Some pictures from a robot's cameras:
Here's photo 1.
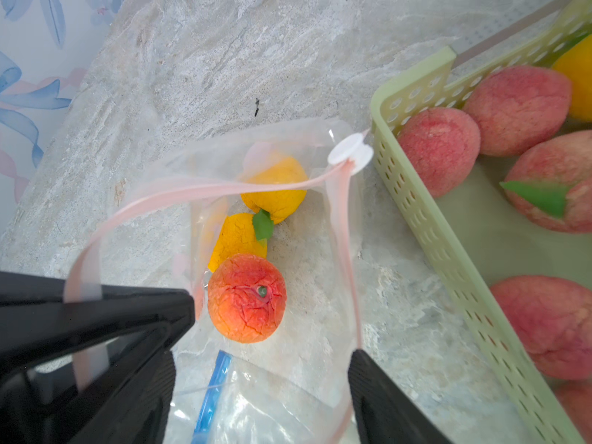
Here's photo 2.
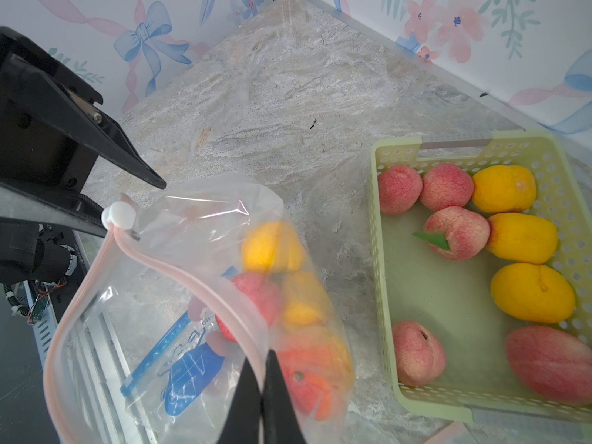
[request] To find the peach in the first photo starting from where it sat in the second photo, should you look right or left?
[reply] Left
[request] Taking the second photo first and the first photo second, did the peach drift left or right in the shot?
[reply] Left
